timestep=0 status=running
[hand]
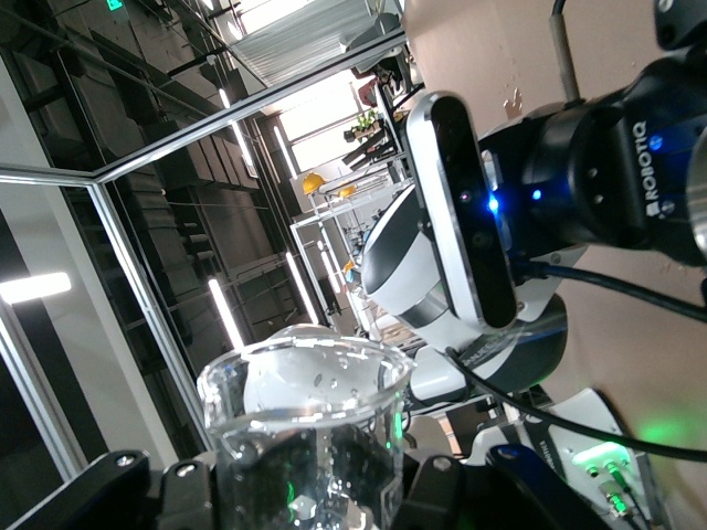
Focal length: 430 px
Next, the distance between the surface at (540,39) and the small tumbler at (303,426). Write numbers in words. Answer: fifty-five centimetres
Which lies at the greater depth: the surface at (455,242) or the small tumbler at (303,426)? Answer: the surface at (455,242)
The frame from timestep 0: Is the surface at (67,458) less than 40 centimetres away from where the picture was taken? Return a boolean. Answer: false
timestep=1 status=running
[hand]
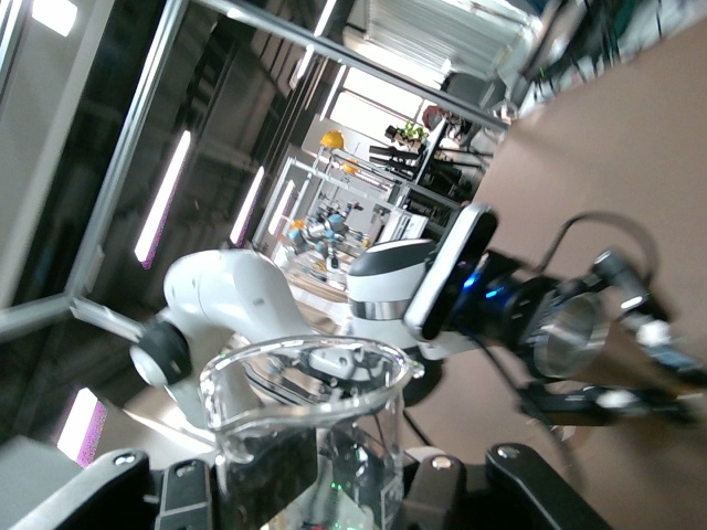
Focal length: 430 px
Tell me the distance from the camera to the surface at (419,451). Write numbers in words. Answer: thirteen centimetres
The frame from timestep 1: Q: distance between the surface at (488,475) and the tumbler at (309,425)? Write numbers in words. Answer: five centimetres
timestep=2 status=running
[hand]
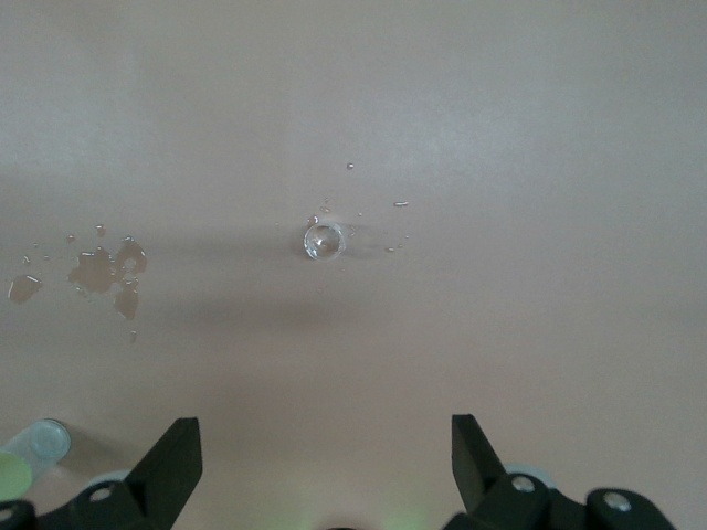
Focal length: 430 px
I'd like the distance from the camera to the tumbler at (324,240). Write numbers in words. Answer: sixty-two centimetres
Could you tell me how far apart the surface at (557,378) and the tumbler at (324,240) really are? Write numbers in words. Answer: forty-one centimetres
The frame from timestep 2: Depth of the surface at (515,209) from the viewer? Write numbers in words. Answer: sixty centimetres
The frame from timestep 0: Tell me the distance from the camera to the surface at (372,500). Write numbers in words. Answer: nine centimetres
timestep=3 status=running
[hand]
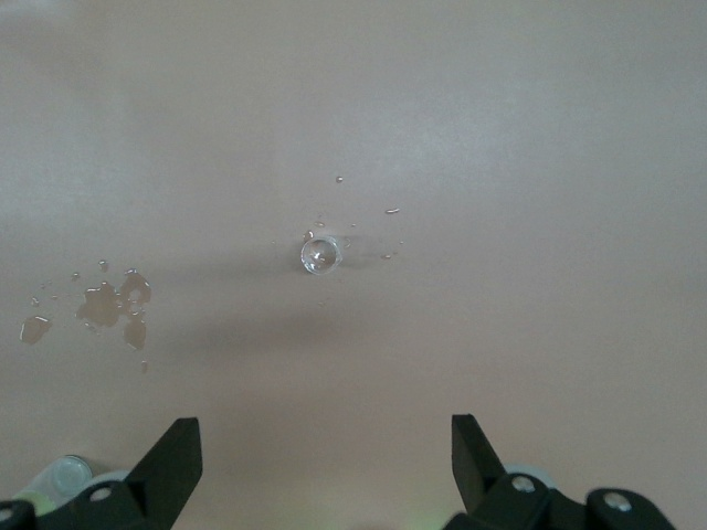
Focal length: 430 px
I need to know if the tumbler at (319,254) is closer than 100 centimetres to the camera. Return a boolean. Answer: true
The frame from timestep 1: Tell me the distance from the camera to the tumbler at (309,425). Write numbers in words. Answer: ten centimetres
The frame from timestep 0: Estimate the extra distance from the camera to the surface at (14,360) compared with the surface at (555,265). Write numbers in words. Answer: seventy-eight centimetres
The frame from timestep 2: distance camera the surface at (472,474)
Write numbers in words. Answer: thirteen centimetres
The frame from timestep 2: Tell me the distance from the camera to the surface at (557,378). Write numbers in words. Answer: sixty-five centimetres
